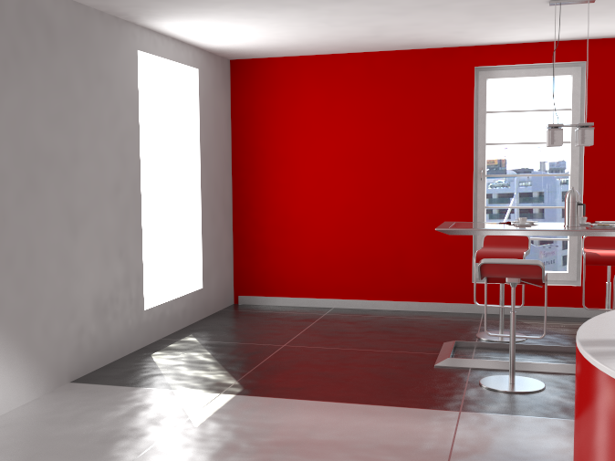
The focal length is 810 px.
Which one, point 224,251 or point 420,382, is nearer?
point 420,382

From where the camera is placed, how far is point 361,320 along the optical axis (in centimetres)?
770

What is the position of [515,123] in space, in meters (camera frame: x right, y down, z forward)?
(2.02, -1.03, 8.00)

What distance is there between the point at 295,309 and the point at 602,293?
297cm

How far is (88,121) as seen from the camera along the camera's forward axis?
5667 mm

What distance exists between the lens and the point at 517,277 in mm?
5189

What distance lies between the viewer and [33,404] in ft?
16.1

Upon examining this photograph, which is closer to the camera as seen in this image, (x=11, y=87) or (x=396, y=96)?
(x=11, y=87)

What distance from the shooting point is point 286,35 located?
7.07 m

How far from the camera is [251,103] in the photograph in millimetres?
8509

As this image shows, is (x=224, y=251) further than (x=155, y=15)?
Yes

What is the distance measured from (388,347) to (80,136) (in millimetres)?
2909

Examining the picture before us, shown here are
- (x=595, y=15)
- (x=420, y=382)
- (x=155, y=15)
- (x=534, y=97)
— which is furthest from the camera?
(x=534, y=97)

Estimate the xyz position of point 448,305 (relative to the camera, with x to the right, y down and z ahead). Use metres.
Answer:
(1.40, 0.75, 8.14)

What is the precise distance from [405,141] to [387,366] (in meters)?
2.95

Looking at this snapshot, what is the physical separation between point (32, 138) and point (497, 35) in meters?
4.29

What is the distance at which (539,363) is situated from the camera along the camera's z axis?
19.0ft

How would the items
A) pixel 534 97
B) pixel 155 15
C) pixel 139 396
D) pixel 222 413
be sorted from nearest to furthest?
pixel 222 413 → pixel 139 396 → pixel 155 15 → pixel 534 97

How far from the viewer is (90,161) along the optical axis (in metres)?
5.71

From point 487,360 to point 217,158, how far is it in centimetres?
360

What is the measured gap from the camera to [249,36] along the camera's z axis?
7.13 m

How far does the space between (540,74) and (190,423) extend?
511 cm

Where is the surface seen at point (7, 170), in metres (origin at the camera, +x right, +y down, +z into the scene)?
(-1.79, -0.36, 4.75)
